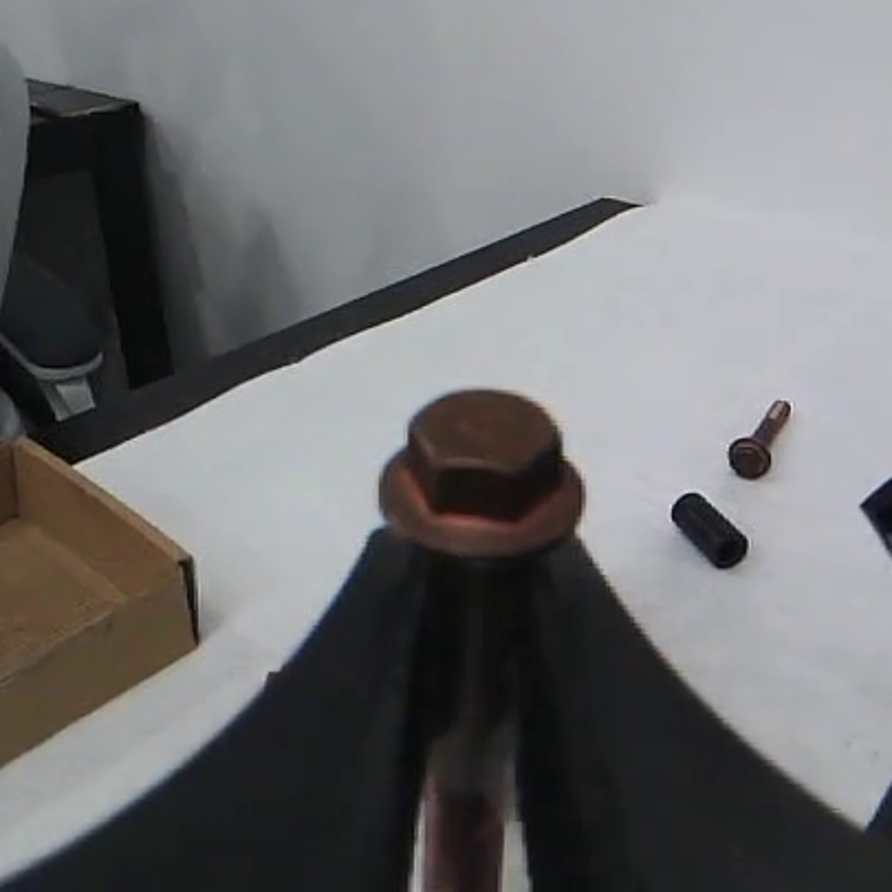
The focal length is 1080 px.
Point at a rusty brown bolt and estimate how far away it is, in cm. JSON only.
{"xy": [485, 485], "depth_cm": 9.4}
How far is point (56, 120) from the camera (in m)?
1.415
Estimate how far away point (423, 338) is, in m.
0.691
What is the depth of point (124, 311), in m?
1.560
